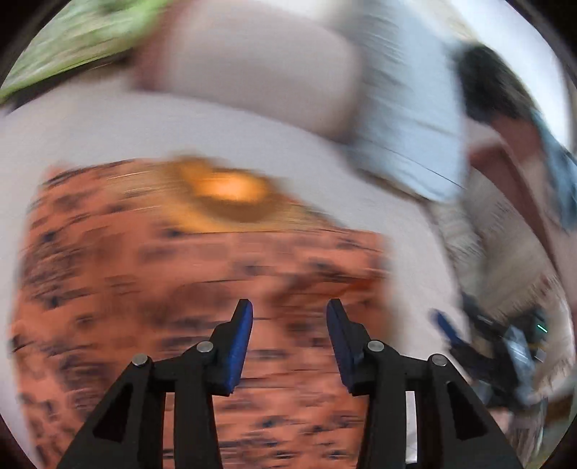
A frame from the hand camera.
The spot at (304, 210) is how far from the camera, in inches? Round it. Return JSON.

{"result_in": 12}

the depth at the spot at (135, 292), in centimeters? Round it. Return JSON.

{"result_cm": 16}

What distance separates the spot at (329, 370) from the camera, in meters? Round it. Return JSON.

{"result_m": 0.22}

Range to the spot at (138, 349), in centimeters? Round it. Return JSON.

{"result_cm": 14}

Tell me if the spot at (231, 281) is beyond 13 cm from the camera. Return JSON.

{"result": true}

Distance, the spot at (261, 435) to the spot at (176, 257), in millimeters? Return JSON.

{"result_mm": 198}

